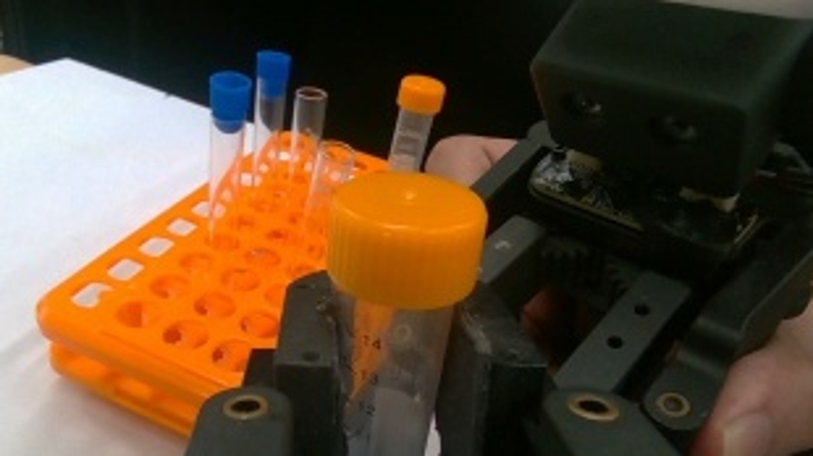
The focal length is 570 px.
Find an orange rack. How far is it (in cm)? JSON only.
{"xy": [156, 318], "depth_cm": 23.7}
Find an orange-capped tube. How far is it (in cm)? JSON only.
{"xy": [407, 218], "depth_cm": 7.6}
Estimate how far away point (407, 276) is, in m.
0.077
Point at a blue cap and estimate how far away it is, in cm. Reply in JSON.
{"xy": [229, 85], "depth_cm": 22.9}
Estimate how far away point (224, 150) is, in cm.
24.0
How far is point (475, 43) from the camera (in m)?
0.940
